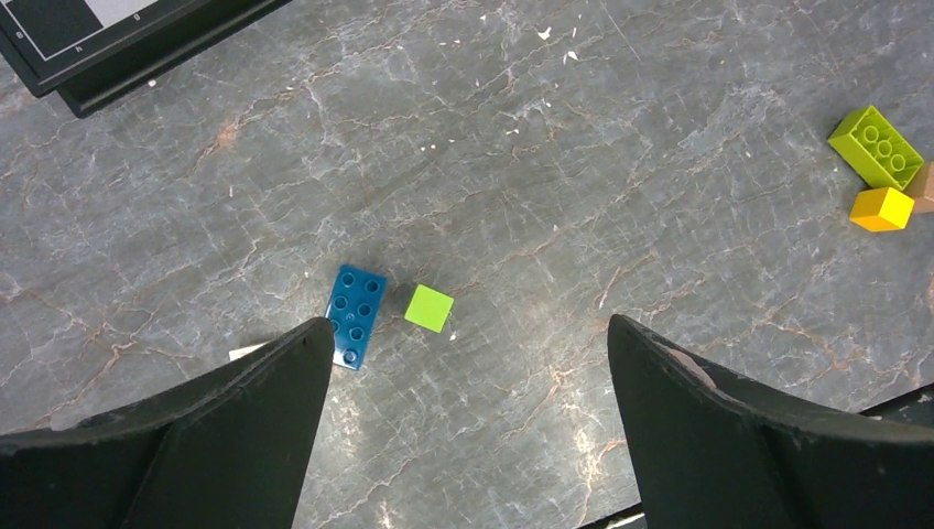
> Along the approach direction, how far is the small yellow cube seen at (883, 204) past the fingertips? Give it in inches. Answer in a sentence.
The forward offset of the small yellow cube seen at (883, 204) from the gripper's fingertips along the tool axis is 7 inches.
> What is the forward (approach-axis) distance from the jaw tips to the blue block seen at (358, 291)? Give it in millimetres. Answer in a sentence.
Projected onto the approach axis, the distance from the fingertips to the blue block seen at (358, 291) comes to 105 millimetres.
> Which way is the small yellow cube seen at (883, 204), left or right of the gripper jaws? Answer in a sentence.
Compared with the jaws, the small yellow cube seen at (883, 204) is off to the right.
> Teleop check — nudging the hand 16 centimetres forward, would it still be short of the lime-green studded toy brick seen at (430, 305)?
No
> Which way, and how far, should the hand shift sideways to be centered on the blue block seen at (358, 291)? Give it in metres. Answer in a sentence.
The TCP must translate sideways to align with the blue block seen at (358, 291), by 0.07 metres left.
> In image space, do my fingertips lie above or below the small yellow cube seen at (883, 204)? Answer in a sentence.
The fingertips appear below the small yellow cube seen at (883, 204) in the picture.
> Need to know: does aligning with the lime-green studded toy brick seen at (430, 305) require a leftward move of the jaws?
Yes
